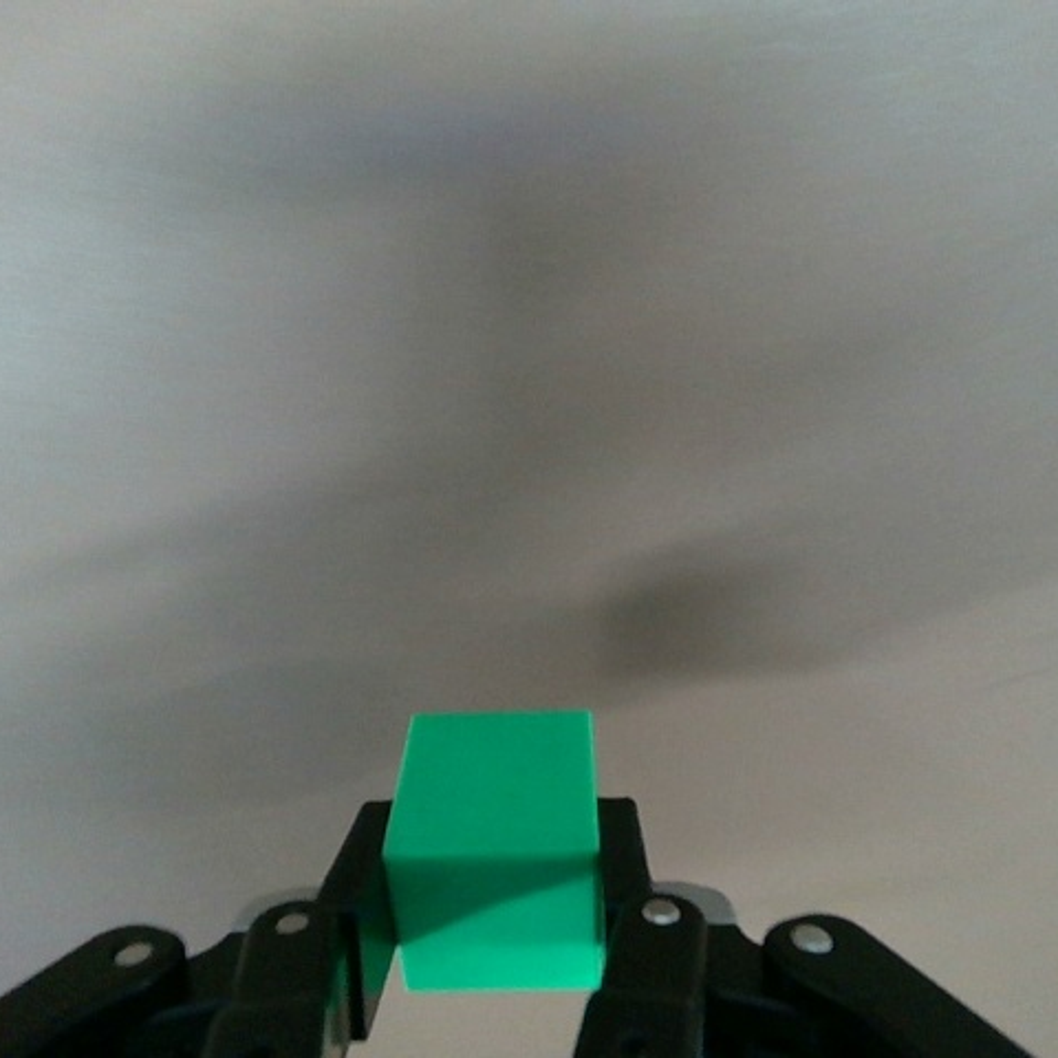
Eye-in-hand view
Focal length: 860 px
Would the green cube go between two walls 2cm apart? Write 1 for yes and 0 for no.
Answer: 0
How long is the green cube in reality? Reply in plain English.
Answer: 4.8cm or so.
